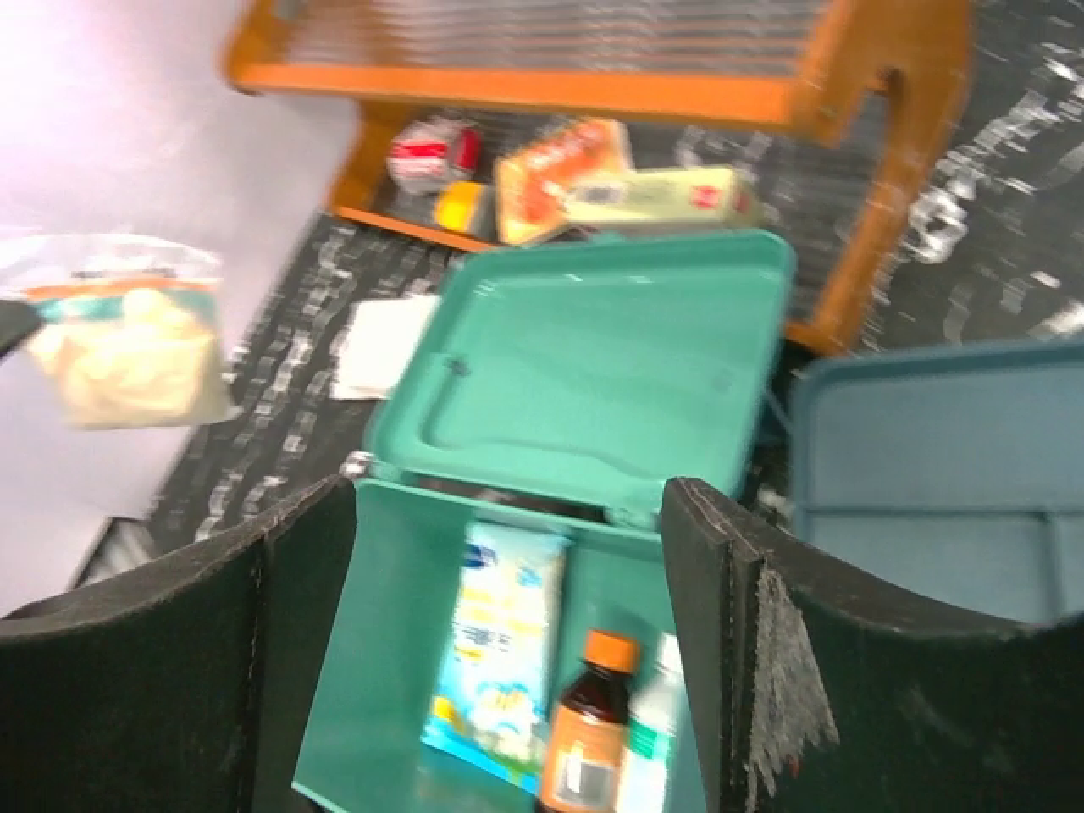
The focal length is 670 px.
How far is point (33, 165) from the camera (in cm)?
54.9
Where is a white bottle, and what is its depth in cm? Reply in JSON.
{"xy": [656, 707], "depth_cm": 32.7}
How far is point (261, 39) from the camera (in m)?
0.531
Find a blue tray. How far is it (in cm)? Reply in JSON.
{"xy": [939, 461], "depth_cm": 33.3}
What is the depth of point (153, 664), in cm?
7.0
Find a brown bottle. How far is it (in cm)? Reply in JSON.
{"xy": [588, 732], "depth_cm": 33.9}
